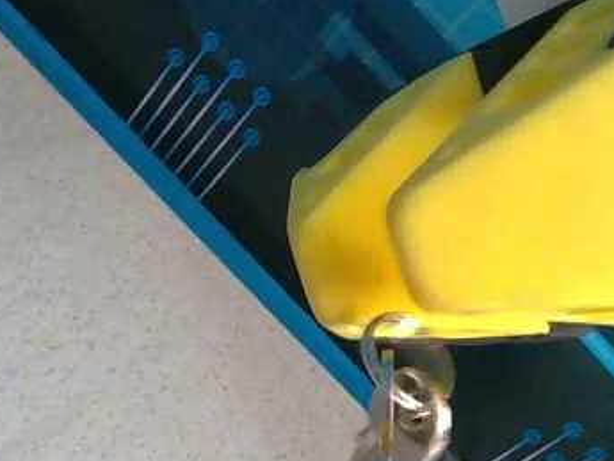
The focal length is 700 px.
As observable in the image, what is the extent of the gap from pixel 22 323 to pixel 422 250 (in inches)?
18.82

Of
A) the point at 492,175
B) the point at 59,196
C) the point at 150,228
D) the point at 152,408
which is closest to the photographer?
the point at 492,175

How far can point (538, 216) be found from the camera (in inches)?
3.11

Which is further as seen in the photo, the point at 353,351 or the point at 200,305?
the point at 353,351

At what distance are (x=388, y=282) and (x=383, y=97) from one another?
57.3 cm

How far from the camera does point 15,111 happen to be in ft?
2.172

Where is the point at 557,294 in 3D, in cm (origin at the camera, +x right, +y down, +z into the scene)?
(3.0, 0.8, 7.9)

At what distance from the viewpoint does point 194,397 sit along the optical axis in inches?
21.93

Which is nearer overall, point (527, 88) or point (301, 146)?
point (527, 88)

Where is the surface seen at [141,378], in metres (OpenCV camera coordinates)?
(-0.127, 0.114, 0.537)

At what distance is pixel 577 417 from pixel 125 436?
0.443 metres

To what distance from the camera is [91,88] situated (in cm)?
78.9

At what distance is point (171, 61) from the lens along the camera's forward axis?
743 mm

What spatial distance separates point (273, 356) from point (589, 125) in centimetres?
59.9

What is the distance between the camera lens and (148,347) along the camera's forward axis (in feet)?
1.854

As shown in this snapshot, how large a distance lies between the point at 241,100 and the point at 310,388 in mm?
297

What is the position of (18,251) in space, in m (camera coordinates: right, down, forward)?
(-0.218, 0.018, 0.549)

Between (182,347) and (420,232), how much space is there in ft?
1.738

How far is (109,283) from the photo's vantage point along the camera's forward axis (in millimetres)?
588

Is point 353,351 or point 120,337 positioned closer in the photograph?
point 120,337

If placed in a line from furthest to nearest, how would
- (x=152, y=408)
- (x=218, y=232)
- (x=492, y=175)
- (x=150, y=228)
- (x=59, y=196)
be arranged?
(x=218, y=232) → (x=150, y=228) → (x=59, y=196) → (x=152, y=408) → (x=492, y=175)

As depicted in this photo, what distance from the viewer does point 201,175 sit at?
2.510 feet

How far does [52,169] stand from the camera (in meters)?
0.640
